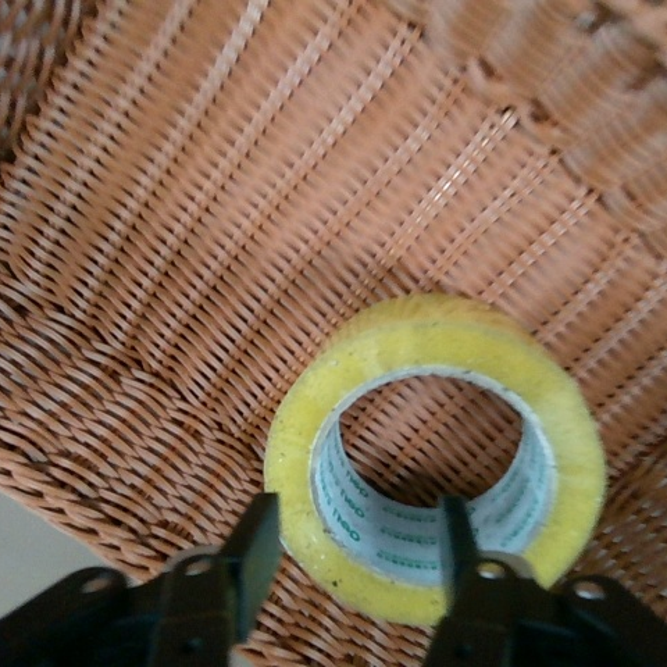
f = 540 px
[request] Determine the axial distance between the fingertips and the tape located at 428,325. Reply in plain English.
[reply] 0.8 centimeters in the pointing direction.
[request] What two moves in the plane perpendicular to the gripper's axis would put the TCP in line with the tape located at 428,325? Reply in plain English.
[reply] Aligning the claw with the tape located at 428,325 in gripper coordinates takes 2.2 centimeters to the right and 6.6 centimeters up.
